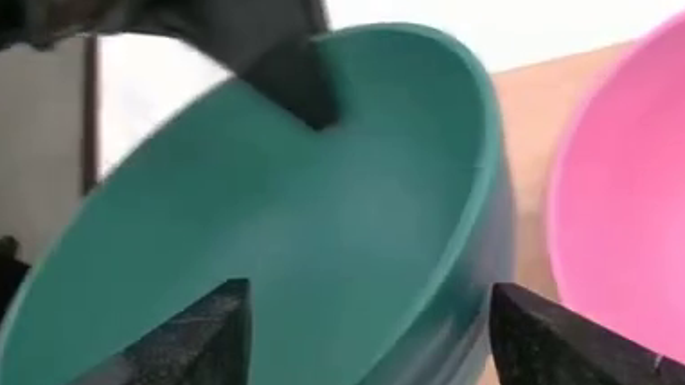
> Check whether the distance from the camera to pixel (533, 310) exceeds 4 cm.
Yes.
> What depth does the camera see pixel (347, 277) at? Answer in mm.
173 mm.
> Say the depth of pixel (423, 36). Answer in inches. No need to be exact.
6 in.
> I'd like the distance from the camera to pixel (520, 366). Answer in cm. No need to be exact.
9 cm.
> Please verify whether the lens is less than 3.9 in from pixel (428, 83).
No.
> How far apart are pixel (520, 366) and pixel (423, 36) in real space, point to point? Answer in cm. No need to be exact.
9 cm.
